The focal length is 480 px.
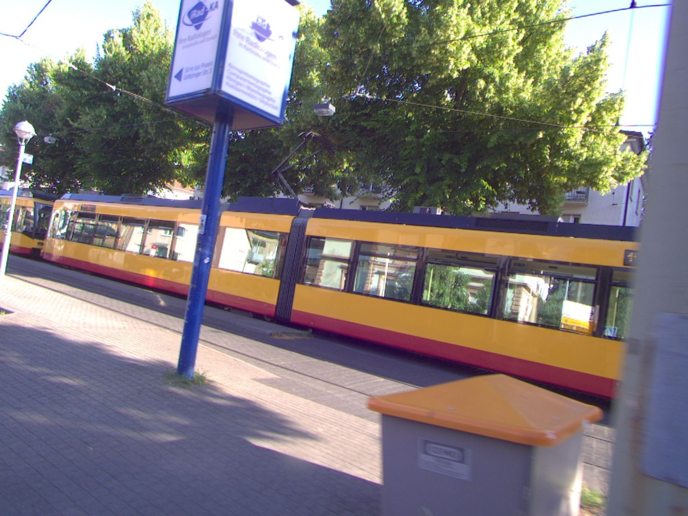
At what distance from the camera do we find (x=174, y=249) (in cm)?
1569

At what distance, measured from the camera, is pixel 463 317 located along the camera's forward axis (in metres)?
10.0

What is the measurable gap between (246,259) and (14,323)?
33.9 feet

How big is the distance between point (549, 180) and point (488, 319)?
25.3 feet

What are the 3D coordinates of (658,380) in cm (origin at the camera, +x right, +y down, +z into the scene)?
(529, 198, 811)

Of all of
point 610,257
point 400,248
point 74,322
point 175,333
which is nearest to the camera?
point 74,322

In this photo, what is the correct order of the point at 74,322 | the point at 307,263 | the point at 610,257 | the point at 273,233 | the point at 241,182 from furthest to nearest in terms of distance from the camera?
the point at 241,182 → the point at 273,233 → the point at 307,263 → the point at 610,257 → the point at 74,322

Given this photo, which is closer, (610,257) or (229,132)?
(229,132)

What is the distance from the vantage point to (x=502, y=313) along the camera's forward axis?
969 cm

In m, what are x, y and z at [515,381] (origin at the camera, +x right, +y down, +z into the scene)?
(3.74, 2.60, 10.44)

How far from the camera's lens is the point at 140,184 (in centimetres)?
2806

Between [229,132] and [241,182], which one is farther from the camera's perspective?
[241,182]

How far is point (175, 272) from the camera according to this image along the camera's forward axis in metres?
15.5

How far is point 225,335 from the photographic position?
33.6ft

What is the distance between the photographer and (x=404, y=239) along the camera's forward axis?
1105 centimetres

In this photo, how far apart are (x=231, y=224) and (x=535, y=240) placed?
8666 mm

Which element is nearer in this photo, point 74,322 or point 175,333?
point 74,322

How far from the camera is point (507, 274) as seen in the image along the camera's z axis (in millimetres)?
9592

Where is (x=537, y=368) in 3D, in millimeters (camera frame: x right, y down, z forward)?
(3676, 2016, 9123)

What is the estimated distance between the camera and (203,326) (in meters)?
5.59

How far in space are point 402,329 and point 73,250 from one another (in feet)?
51.2

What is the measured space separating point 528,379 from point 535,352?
516mm

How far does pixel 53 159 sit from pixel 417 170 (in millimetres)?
29746
